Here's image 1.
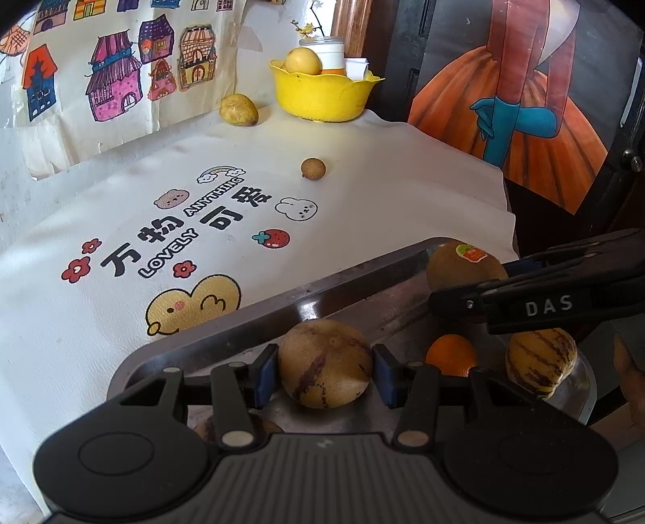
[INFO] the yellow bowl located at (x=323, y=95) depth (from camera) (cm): 43.2
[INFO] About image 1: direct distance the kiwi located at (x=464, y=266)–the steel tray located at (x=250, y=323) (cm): 13.7
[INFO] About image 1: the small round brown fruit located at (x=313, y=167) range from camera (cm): 32.6
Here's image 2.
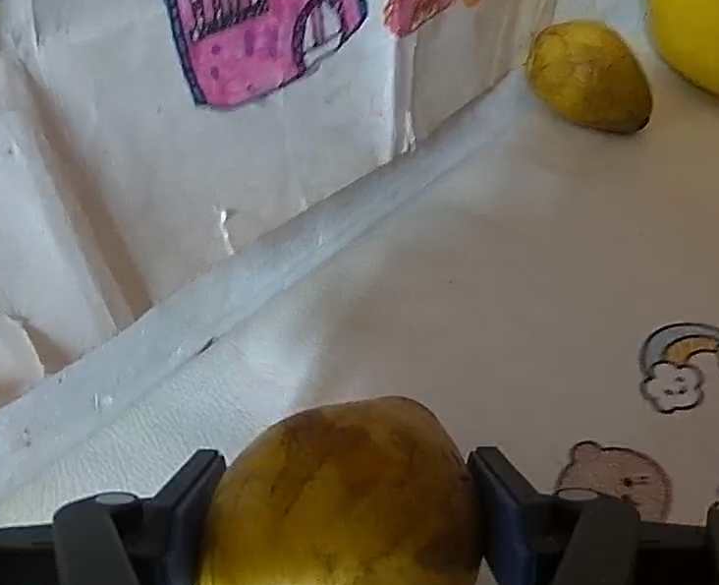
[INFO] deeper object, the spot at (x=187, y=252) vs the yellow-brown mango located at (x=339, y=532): spot at (x=187, y=252)
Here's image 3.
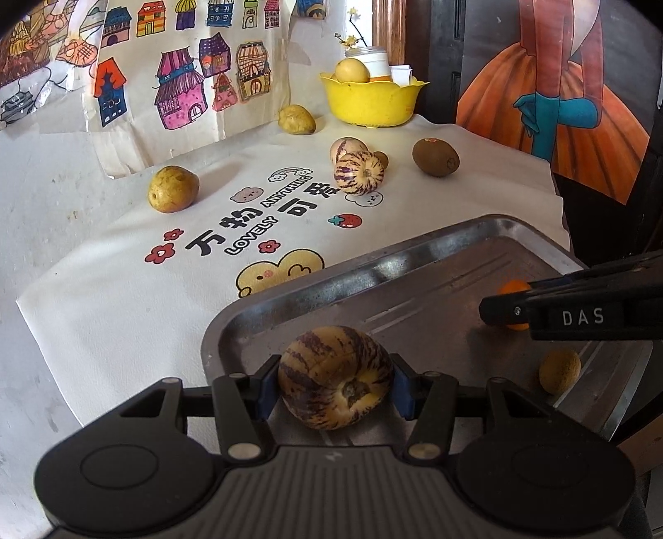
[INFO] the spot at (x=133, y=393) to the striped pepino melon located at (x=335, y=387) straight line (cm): 13.6
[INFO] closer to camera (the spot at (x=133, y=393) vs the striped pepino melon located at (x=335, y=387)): striped pepino melon located at (x=335, y=387)
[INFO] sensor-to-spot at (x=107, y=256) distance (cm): 25.5
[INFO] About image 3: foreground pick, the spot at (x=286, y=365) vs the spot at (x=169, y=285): spot at (x=286, y=365)
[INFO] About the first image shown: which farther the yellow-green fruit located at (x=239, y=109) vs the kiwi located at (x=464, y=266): yellow-green fruit
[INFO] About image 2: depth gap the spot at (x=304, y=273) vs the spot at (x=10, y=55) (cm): 11.9
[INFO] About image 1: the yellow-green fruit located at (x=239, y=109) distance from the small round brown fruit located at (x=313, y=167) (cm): 21.8
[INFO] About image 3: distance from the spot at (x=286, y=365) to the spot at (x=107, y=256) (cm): 26.1
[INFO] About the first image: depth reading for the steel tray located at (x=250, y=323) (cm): 17.2
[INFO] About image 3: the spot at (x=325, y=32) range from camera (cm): 48.2
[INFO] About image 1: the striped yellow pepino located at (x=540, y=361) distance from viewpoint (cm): 14.3
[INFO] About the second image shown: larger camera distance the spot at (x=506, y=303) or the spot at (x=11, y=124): spot at (x=506, y=303)
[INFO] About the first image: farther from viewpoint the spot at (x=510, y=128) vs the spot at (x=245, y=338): spot at (x=510, y=128)
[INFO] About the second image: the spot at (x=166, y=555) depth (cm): 10.0
